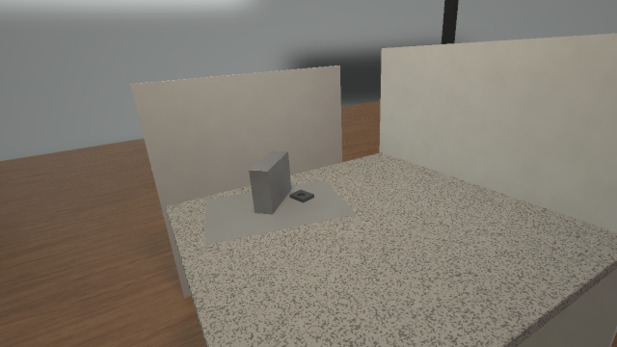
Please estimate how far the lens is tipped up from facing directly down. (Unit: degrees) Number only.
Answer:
69
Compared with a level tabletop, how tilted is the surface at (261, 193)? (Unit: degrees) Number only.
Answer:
90
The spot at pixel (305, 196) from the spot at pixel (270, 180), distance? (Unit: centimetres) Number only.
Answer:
15.3
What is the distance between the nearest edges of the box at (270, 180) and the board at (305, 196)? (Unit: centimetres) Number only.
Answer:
1.4
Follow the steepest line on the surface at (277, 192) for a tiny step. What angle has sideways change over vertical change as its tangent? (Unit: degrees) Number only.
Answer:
0
